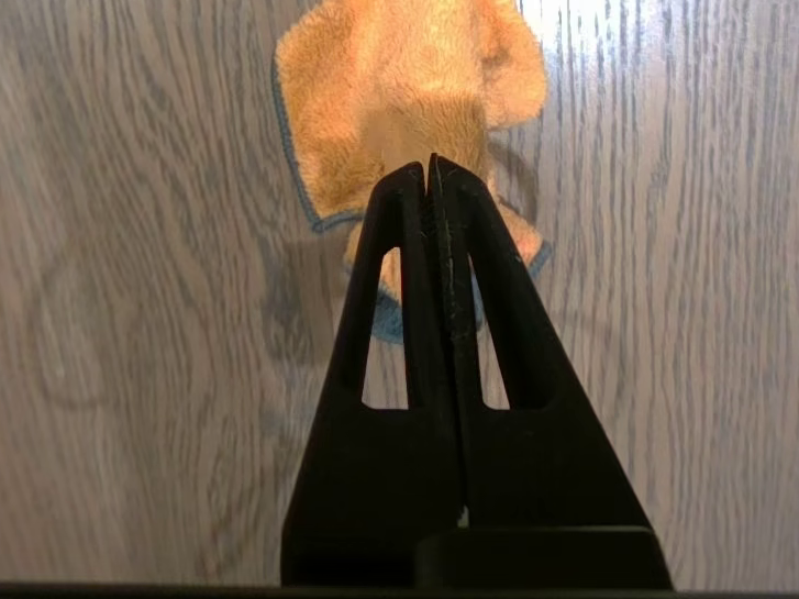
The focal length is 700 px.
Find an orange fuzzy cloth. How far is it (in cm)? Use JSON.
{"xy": [409, 60], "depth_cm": 25.5}
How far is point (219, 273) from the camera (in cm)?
32.0
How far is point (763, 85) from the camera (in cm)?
29.0
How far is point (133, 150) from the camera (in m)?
0.304
